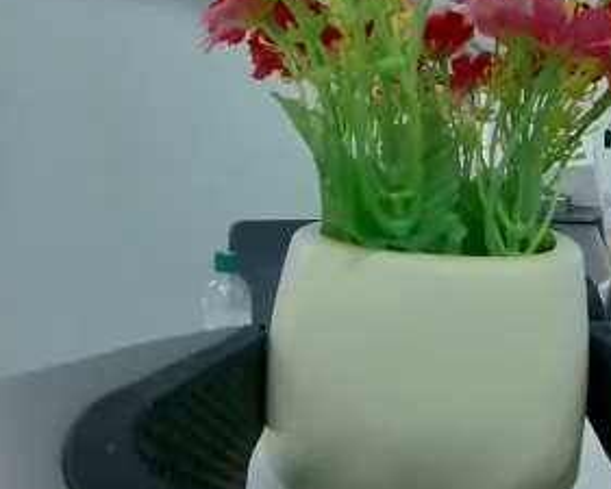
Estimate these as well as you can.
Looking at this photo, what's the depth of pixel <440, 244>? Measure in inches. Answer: Roughly 3 in.
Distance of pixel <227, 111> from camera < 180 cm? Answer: Yes
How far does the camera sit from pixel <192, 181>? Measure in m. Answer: I'd estimate 0.73 m.
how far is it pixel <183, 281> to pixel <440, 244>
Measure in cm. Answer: I get 74 cm.
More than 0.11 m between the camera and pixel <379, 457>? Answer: No
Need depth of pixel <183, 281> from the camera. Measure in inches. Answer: I'd say 30 in.
